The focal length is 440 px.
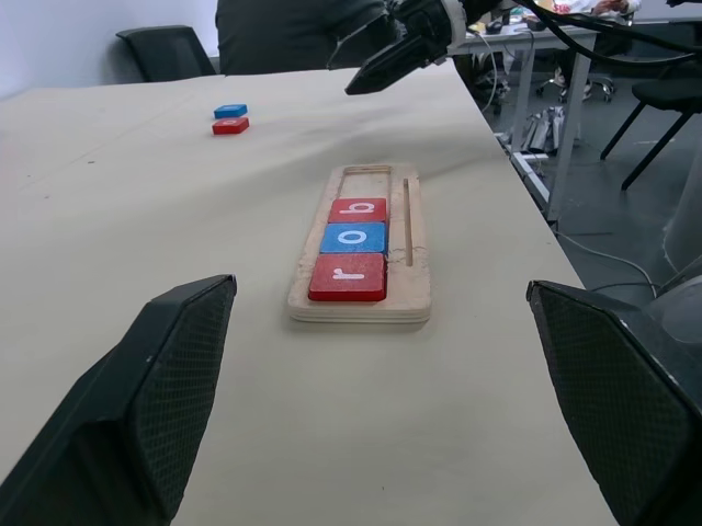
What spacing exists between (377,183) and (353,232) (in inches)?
3.04

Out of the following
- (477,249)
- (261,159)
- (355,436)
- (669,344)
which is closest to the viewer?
(669,344)

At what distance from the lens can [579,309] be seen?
0.262 ft

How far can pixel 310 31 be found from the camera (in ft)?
2.925

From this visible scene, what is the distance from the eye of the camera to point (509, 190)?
0.871 ft

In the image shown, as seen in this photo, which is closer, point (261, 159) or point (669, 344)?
point (669, 344)

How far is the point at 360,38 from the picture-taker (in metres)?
0.378

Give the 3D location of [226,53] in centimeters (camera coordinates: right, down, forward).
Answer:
(-29.1, -50.9, 100.6)

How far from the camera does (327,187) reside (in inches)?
10.86

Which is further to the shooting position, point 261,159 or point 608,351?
point 261,159

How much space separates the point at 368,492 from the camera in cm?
11.0

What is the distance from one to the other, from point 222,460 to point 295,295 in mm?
76

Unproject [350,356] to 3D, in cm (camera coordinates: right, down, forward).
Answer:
(0.1, 3.4, 15.7)

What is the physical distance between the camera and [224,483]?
0.106 metres

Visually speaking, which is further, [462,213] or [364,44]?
[364,44]

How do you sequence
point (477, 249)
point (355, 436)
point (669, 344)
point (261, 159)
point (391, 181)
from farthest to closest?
point (261, 159) > point (391, 181) > point (477, 249) > point (355, 436) > point (669, 344)

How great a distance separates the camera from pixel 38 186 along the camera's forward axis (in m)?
0.335

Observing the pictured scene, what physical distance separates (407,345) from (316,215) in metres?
0.109

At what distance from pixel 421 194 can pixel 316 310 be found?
0.131m

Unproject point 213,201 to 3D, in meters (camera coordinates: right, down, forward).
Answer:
(-0.090, -0.043, 0.282)

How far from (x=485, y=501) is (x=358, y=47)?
1.263 feet

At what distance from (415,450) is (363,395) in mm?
26

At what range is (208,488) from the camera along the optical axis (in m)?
0.104
